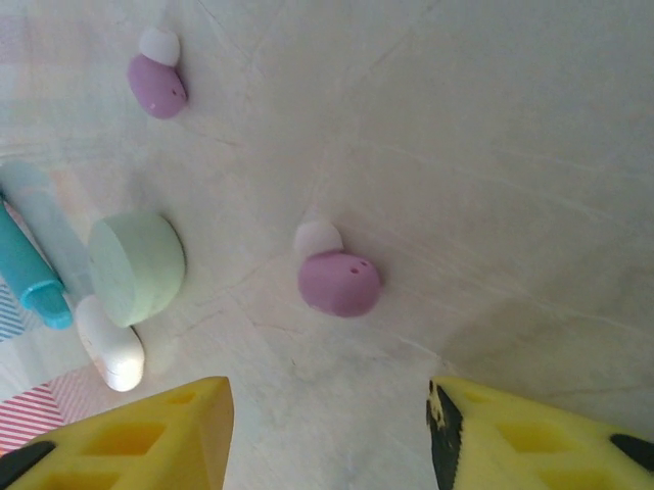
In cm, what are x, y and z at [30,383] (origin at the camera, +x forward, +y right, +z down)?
(63.7, -46.8, 21.9)

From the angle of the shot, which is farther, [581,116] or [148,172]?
[148,172]

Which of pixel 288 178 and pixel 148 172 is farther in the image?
pixel 148 172

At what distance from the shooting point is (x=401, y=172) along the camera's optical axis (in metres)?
0.087

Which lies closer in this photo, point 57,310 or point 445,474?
point 445,474

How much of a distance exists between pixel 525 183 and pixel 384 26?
4.2cm

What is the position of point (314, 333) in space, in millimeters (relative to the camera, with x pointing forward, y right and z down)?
(124, -2, 27)

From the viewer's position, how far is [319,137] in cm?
10.0

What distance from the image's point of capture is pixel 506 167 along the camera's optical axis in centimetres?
7.2

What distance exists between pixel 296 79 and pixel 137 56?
0.060m

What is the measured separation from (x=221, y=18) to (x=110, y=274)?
0.103 meters

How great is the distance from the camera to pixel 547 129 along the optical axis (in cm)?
6.6

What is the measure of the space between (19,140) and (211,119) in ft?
0.855

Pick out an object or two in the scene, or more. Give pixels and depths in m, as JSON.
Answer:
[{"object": "white bud", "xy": [110, 346], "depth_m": 0.228}, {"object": "green pebble", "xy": [136, 267], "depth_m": 0.150}, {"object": "teal stick", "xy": [31, 279], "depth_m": 0.322}, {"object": "purple bud", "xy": [339, 283], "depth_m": 0.096}]

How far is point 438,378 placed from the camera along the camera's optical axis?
89 millimetres

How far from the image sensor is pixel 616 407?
71 mm

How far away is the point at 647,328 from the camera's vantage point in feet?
0.212

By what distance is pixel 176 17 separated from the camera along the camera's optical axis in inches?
4.93
